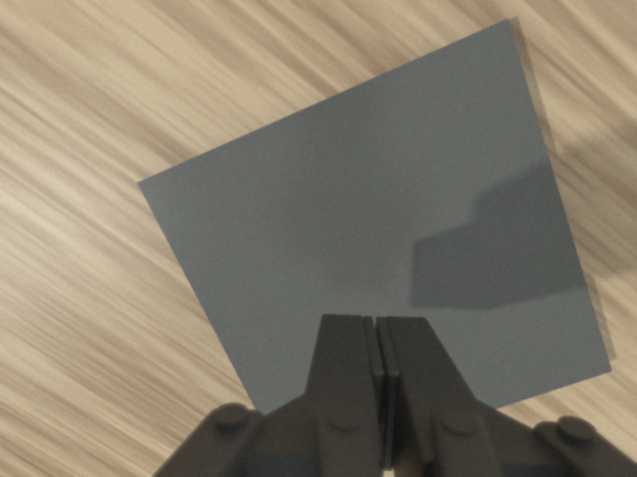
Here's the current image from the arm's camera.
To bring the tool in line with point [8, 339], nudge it left.
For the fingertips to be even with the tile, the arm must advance 3.2 cm.
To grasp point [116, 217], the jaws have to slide left.
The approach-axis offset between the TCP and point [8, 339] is 3.8 cm.
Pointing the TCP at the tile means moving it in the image up.
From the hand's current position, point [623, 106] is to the right.
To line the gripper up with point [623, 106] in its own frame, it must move 5.5 cm up.
